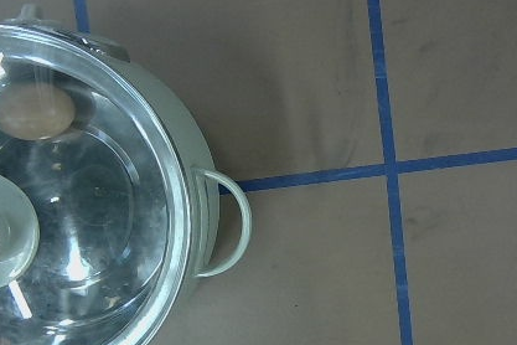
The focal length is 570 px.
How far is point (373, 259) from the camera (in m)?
0.490
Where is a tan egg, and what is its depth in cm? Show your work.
Pixel: (30, 111)
Edge pixels: (31, 84), (35, 139)
Apparent size = sqrt((35 - 31)^2 + (139 - 84)^2) = 55 px
Real size: about 4.0 cm
Distance from the camera = focal length * real size / apparent size = 570 * 4.0 / 55 = 41.5 cm
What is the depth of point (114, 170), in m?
0.446
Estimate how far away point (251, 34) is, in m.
0.474
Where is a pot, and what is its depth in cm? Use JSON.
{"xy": [47, 181], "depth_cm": 43.8}
